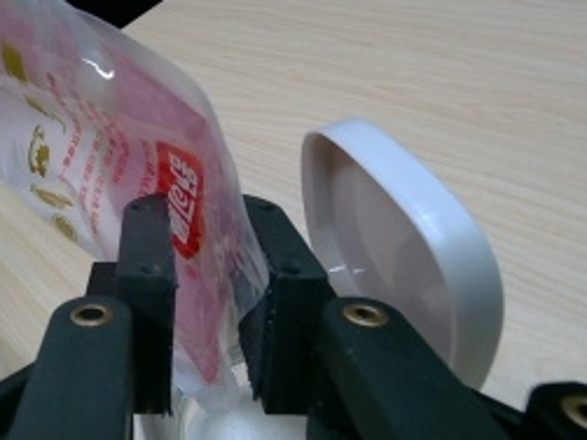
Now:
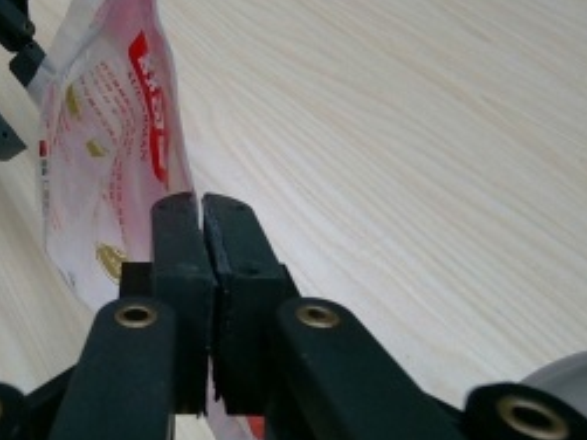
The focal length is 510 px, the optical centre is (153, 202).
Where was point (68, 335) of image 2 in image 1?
hidden
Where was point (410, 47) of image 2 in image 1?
[310, 69]
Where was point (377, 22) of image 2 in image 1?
[281, 60]
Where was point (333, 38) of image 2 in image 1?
[248, 83]
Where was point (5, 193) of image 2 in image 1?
[10, 274]
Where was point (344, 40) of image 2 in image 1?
[257, 82]
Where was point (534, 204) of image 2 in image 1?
[434, 148]
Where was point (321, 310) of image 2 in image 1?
on the gripper
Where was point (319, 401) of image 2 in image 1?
on the gripper
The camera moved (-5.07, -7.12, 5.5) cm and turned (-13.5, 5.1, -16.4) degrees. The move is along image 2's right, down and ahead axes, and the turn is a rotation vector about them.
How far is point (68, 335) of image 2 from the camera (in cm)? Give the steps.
Match in image 1: hidden, so can't triangulate
Depth by eye ≈ 28.3 cm
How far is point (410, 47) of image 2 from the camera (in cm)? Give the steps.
Match in image 1: (310, 69)
Lens distortion: small
Corrected for the turn = (310, 69) rotated by (13.5, -5.1, 16.4) degrees = (323, -14)
Parallax in x = 323 − 410 = -87 px
Pixels from centre = 323 − 153 = 170 px
Depth = (focal length × move right − pixels from centre × move ahead) / parallax = (510 × (-5.07) − 170 × 5.5) / (-87) = (-2585.7 − 935) / (-87) = -3520.7 / (-87) = 40.5 cm
